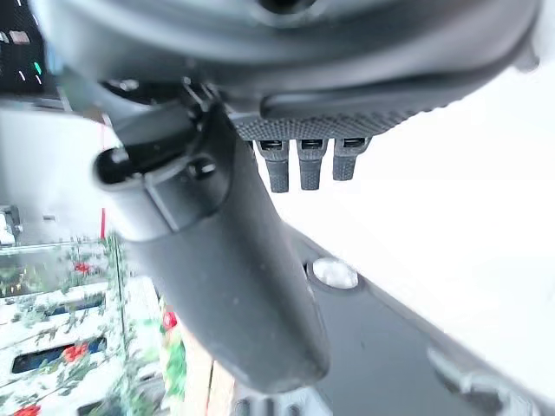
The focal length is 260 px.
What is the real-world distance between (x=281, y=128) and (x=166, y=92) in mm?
38

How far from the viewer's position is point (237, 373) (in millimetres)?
85

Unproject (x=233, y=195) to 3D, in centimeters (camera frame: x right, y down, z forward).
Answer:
(-1.1, -0.5, 6.4)

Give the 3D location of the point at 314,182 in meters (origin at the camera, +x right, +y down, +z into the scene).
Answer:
(0.022, -0.020, 0.155)

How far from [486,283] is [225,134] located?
2.284 feet

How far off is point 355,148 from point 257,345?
91 millimetres

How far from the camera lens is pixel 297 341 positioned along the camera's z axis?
0.086 meters

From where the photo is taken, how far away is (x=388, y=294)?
75.4 centimetres

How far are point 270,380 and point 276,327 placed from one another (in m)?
0.022

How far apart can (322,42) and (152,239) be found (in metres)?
0.052

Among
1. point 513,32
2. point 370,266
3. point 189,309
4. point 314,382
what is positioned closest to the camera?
point 513,32

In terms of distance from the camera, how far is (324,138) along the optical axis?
9.2 centimetres

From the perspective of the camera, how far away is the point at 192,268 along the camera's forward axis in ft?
0.210

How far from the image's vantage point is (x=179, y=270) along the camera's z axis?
6.4 cm

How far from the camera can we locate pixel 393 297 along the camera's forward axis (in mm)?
741

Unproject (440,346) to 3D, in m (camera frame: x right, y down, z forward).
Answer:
(0.403, 0.322, 0.638)

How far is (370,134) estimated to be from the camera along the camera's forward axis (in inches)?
3.37

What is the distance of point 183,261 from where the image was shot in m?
0.063

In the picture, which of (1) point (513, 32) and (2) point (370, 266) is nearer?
(1) point (513, 32)

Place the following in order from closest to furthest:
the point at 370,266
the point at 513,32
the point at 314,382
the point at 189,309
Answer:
1. the point at 513,32
2. the point at 189,309
3. the point at 314,382
4. the point at 370,266

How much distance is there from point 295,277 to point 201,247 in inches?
1.38

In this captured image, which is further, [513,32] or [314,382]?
[314,382]

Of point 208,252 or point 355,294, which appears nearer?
point 208,252
